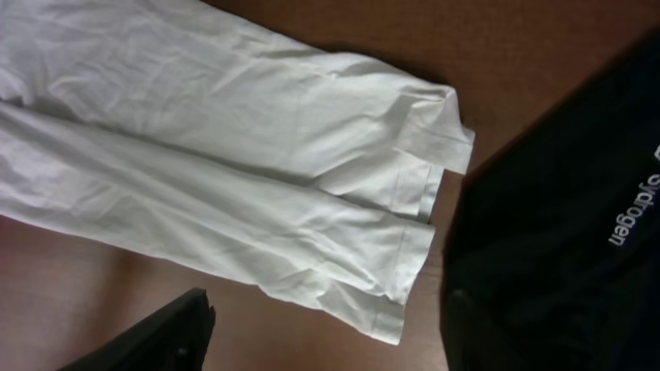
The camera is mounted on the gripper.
[request] How far are the surface at 532,323 and the surface at 525,164 from each other?
(1) 13.5 centimetres
(2) 24.6 centimetres
(3) 7.4 centimetres
[reply] (1) 13.5 centimetres
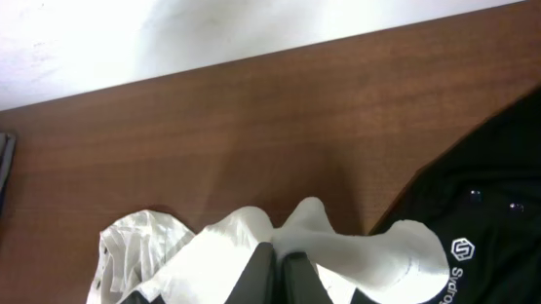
[request] How far are the surface at 117,275 and the surface at 8,61 from each other?
(1) 39.2 centimetres
(2) 25.8 centimetres
(3) 17.0 centimetres
(4) 59.5 centimetres
[reply] (1) 39.2 centimetres
